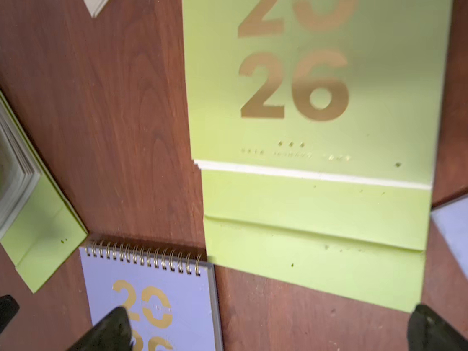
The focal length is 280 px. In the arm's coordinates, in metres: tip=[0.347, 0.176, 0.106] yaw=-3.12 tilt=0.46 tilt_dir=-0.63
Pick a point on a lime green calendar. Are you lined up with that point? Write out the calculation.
Lime green calendar: pixel (317, 0)
Where the gripper would land: (330, 219)
Error right in the picture ≈ -0.012 m
Error up in the picture ≈ 0.123 m
Picture right, in the arm's axes = (cos(yaw), sin(yaw)) = (cos(-3.12), sin(-3.12)) = (-1.000, -0.022)
Picture up, in the arm's axes = (-sin(yaw), cos(yaw)) = (0.022, -1.000)
Move = error right × picture right + error up × picture up = -0.012 × (-1.000, -0.022) + 0.123 × (0.022, -1.000) = (0.015, -0.123) m
Target = tip + move = (0.347, 0.176) + (0.015, -0.123) = (0.362, 0.053) m
Distance to move = √(0.015² + (-0.123)²) = 0.124 m
Lined up (within 0.02 m)? 0.124 ≥ 0.02, so no
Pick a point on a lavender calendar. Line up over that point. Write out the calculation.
Lavender calendar: pixel (161, 283)
Where the gripper would land: (330, 219)
Error right in the picture ≈ -0.138 m
Error up in the picture ≈ -0.071 m
Picture right, in the arm's axes = (cos(yaw), sin(yaw)) = (cos(-3.12), sin(-3.12)) = (-1.000, -0.022)
Picture up, in the arm's axes = (-sin(yaw), cos(yaw)) = (0.022, -1.000)
Move = error right × picture right + error up × picture up = -0.138 × (-1.000, -0.022) + (-0.071) × (0.022, -1.000) = (0.136, 0.074) m
Target = tip + move = (0.347, 0.176) + (0.136, 0.074) = (0.483, 0.250) m
Distance to move = √(0.136² + 0.074²) = 0.155 m
Lined up before the move (within 0.02 m)? 0.155 ≥ 0.02, so no
